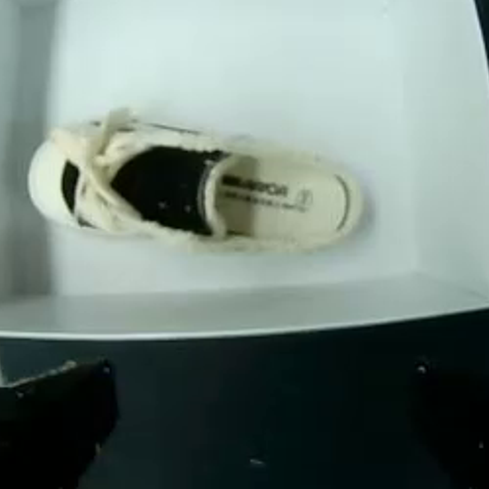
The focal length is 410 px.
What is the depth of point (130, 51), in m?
0.337
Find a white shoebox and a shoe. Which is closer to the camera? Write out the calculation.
White shoebox: pixel (278, 6), depth ≈ 33.9 cm
Shoe: pixel (118, 175), depth ≈ 27.6 cm
Depths: 27.6 < 33.9
Closer: shoe
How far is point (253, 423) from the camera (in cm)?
34.6
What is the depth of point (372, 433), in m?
0.350
